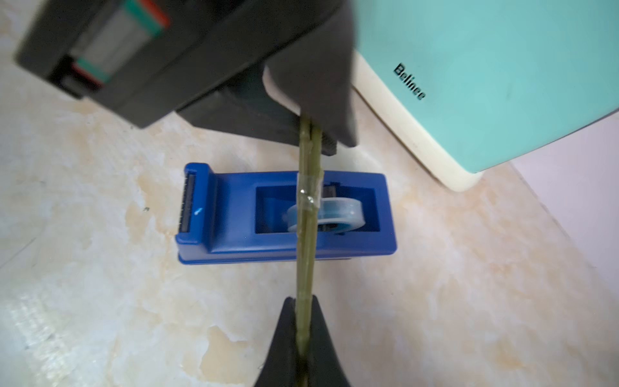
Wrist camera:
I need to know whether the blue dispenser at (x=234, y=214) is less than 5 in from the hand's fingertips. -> yes
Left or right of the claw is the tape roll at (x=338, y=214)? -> right
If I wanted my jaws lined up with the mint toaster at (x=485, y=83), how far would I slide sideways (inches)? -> 6.5 in right
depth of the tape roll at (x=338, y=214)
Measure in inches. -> approximately 5.3 in
